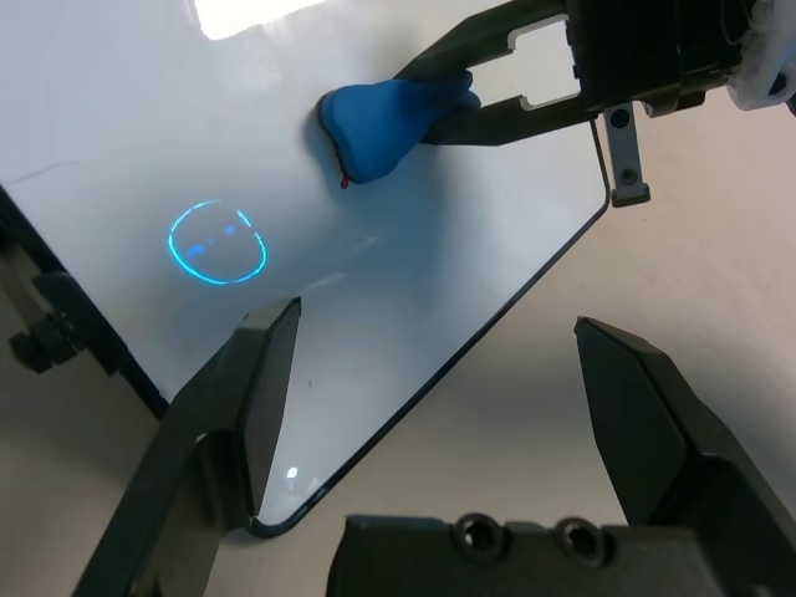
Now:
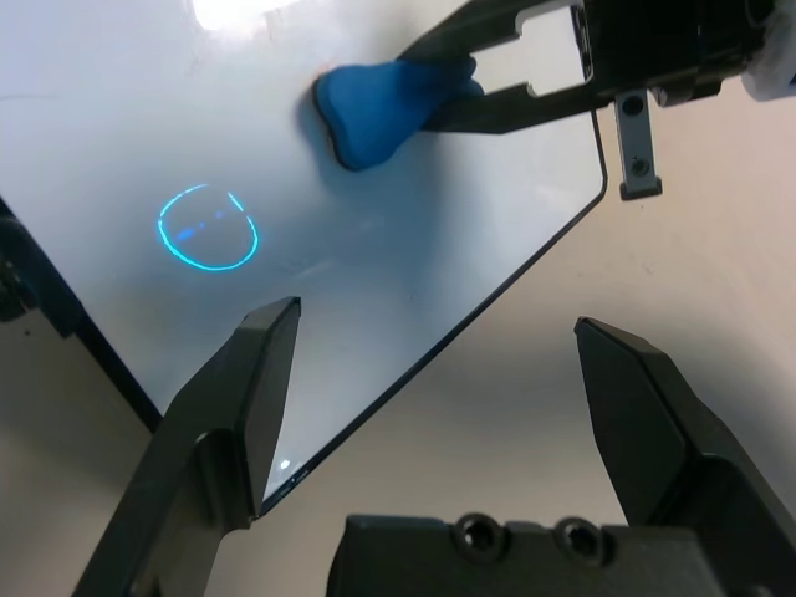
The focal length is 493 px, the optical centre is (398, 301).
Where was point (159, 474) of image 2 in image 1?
on the gripper
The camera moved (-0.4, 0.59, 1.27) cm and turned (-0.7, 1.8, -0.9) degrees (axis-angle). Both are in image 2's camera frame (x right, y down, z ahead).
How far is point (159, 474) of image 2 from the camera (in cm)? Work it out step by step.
In image 1: it moves with the camera, so can't triangulate
Depth by eye ≈ 6.9 cm
